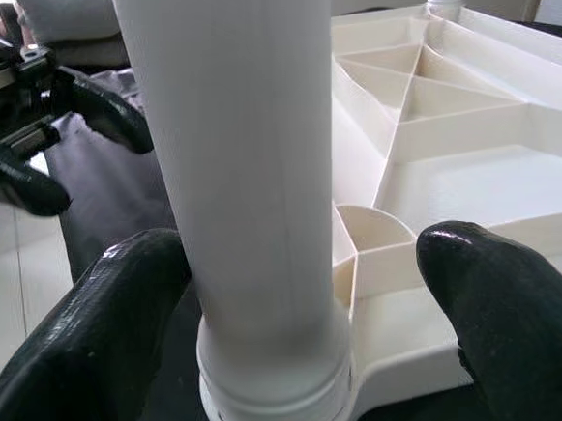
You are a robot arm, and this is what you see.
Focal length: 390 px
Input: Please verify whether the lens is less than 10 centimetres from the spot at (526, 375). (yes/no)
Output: yes
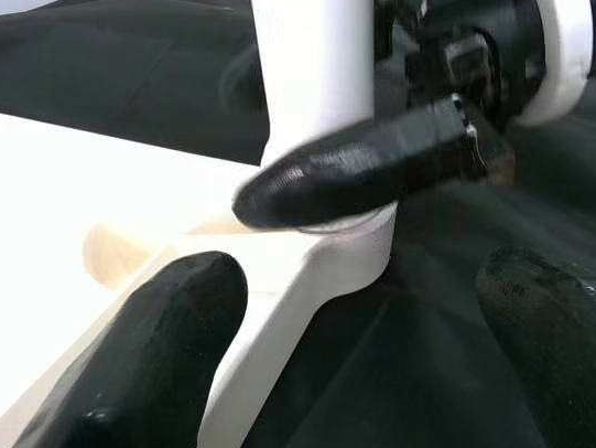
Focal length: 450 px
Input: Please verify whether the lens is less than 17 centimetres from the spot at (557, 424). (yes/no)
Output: yes
